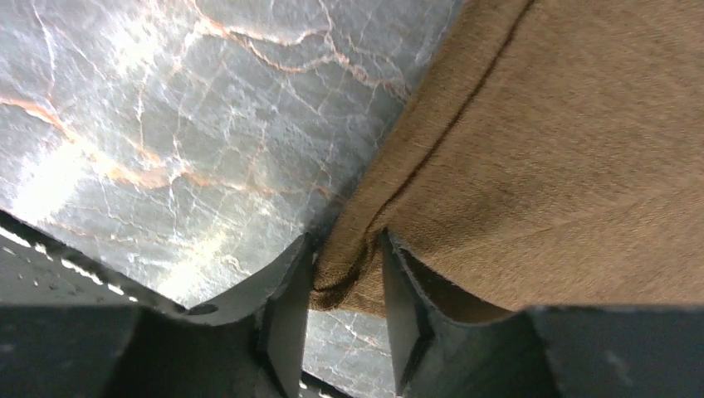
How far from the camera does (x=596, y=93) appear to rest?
122mm

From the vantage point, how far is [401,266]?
0.342ft

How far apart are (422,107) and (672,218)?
0.124 m

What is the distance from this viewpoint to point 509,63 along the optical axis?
11.5 centimetres

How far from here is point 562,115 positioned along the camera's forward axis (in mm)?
126

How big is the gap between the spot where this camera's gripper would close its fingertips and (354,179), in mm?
27

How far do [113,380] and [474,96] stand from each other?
4.69 inches

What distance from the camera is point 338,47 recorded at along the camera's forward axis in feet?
0.376

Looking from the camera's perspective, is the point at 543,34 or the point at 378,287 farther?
the point at 378,287

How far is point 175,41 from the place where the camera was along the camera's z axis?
0.364 feet

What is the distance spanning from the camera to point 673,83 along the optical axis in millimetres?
121

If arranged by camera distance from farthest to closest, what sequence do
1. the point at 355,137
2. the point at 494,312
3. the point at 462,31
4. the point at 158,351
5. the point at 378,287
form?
1. the point at 378,287
2. the point at 355,137
3. the point at 462,31
4. the point at 494,312
5. the point at 158,351

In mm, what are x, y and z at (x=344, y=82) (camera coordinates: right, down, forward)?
(-2, -40, 120)

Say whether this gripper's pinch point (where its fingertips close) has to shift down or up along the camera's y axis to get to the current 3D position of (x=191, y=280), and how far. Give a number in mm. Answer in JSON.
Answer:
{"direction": "down", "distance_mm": 19}

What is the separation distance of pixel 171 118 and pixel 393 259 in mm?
89

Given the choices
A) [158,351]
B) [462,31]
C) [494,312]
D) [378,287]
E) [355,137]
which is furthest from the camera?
[378,287]

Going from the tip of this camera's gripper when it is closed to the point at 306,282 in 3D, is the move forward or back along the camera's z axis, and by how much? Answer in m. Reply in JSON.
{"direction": "back", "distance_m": 0.024}

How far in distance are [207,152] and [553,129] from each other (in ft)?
0.411

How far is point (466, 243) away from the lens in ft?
0.500

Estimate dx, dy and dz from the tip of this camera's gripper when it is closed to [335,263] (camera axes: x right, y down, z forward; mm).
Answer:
(-4, 10, 2)

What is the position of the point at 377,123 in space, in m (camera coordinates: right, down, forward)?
(0.010, -0.028, 0.128)

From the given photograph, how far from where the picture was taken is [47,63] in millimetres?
112

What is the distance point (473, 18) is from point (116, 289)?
0.589 feet

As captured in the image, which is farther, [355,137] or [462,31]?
[355,137]

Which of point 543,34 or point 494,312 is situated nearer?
point 494,312

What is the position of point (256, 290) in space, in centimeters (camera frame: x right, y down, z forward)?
(-2.3, 2.2, 8.7)

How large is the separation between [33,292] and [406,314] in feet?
0.561
